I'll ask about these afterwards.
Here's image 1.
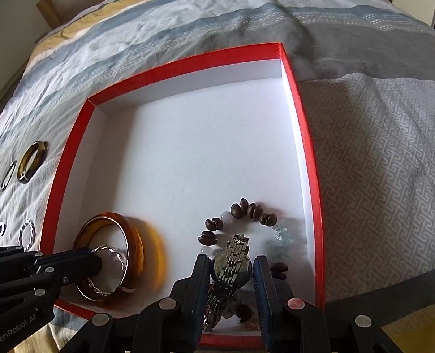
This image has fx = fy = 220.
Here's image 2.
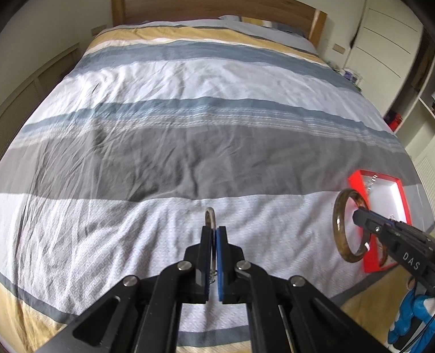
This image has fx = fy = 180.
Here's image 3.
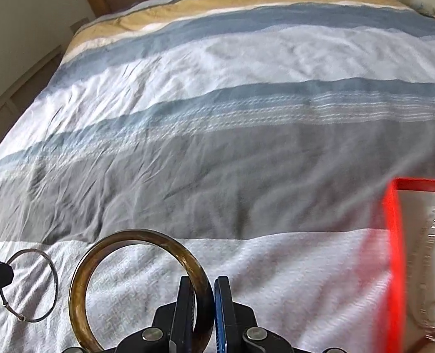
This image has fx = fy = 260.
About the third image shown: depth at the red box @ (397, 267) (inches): 5.9
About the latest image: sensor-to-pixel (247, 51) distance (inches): 20.0
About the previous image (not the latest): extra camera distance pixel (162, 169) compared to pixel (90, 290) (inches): 4.8
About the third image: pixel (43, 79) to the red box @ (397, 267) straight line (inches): 81.6
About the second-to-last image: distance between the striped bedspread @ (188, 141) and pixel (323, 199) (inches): 10.3
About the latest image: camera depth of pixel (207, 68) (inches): 19.1
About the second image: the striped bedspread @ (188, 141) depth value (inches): 12.0
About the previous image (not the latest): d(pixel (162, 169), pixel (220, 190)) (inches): 3.8
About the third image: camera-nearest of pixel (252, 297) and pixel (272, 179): pixel (252, 297)
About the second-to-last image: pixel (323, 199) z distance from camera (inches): 10.5
